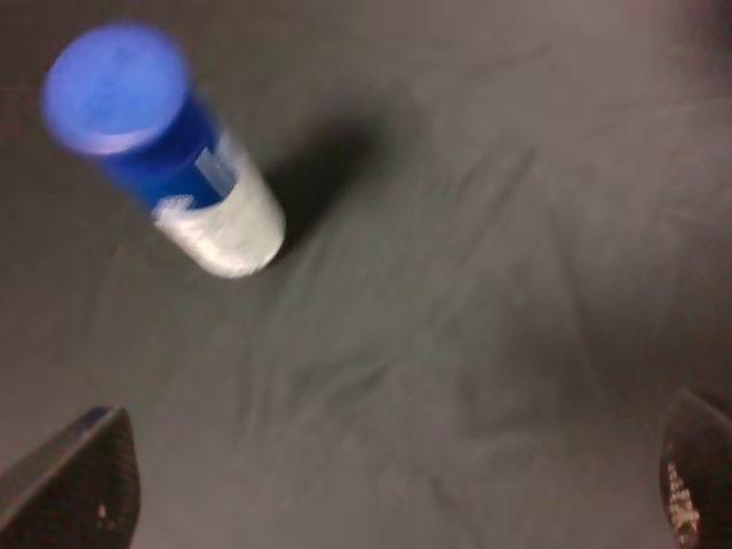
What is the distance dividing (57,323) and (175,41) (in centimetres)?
19.0

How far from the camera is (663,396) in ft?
1.23

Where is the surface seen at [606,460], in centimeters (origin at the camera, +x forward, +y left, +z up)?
(36.8, -12.6, -10.0)

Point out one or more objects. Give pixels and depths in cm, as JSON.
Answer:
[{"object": "spray can", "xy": [160, 149], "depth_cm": 24.6}]

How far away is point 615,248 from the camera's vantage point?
1.296 ft

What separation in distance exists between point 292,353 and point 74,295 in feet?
0.44

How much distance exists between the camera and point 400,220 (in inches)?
16.05

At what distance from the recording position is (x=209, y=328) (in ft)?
1.31

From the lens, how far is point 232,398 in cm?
38.9

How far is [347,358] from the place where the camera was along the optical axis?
39.0 centimetres

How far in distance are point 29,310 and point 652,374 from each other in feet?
1.16

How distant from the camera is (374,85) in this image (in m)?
0.43

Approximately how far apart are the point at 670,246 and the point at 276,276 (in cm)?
22.4

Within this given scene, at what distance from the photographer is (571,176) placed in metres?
0.41

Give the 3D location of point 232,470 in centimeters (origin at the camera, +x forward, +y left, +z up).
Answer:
(37.9, 7.2, -10.9)
